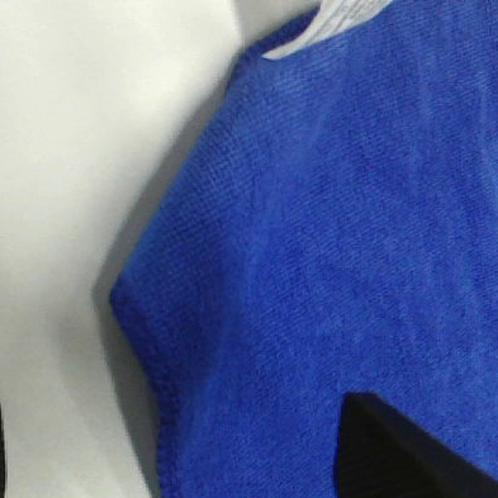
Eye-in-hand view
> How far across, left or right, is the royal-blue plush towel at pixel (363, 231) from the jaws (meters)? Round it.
0.06 meters right
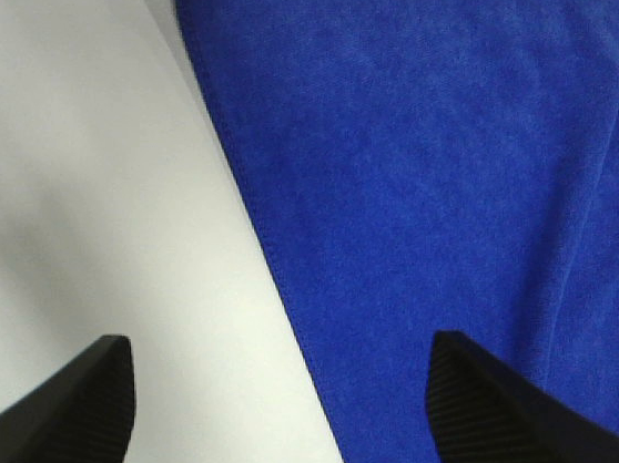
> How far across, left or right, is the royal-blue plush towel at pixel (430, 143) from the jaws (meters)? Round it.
0.08 meters right
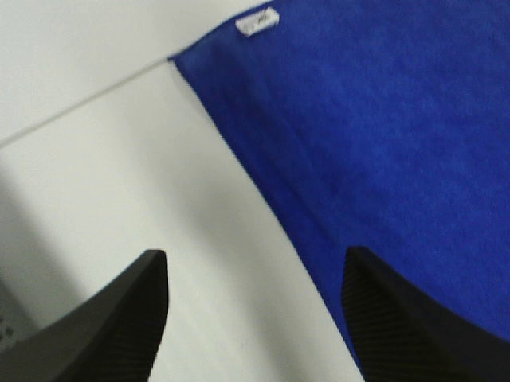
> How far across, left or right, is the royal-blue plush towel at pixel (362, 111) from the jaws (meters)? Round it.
0.09 meters right
